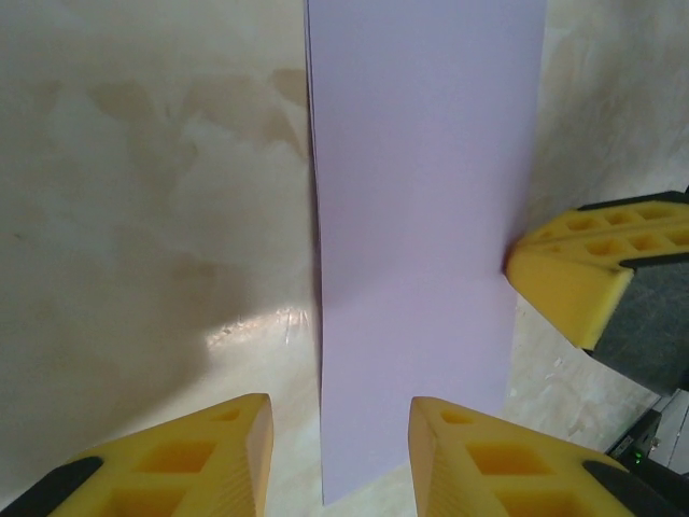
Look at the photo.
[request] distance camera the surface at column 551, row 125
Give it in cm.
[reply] The depth is 16.9 cm.
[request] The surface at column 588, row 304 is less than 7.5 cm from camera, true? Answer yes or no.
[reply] No.
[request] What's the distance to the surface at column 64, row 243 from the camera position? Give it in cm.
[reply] Depth: 7.7 cm.
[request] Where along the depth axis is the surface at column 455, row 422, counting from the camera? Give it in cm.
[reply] Estimated at 7.8 cm.
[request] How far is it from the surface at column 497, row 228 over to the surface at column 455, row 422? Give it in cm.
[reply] Straight line: 10.5 cm.
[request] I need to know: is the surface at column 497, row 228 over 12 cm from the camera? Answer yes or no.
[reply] Yes.
